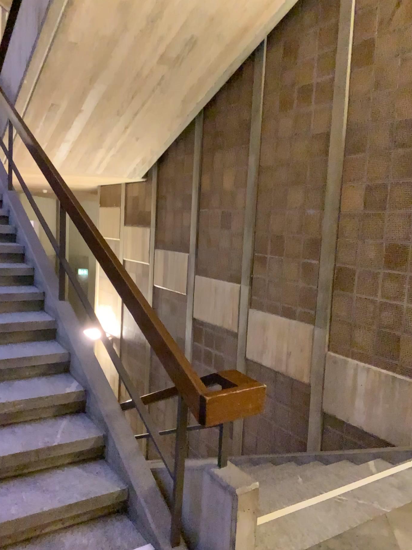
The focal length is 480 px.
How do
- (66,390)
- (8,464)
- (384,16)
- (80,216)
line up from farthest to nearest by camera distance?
(384,16) → (80,216) → (66,390) → (8,464)

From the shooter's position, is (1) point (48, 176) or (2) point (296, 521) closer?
(2) point (296, 521)

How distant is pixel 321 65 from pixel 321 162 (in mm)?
929

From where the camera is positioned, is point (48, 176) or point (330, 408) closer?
point (48, 176)

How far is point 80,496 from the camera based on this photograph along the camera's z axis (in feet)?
7.71

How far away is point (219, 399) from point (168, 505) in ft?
2.23

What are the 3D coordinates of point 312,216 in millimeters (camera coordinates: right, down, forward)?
(1062, -582, 4795)

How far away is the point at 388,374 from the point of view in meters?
4.04

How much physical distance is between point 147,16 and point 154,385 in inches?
138

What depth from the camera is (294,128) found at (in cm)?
498

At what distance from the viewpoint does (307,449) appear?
4.81 meters

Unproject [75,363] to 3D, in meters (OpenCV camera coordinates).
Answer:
(-0.86, 0.58, 3.17)

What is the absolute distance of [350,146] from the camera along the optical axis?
14.3 feet

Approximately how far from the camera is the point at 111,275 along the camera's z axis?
2.72 m

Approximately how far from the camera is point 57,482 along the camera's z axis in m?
2.44

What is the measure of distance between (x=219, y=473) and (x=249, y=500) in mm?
197

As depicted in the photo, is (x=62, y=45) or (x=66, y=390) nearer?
(x=66, y=390)

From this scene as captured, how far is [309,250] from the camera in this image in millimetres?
4841

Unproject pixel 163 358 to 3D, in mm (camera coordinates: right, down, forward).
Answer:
(-192, 379, 2168)

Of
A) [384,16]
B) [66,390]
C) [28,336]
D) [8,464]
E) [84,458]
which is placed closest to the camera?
[8,464]

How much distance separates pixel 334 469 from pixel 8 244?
11.0 ft

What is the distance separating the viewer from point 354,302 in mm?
4354

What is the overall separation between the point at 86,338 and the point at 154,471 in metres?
1.06
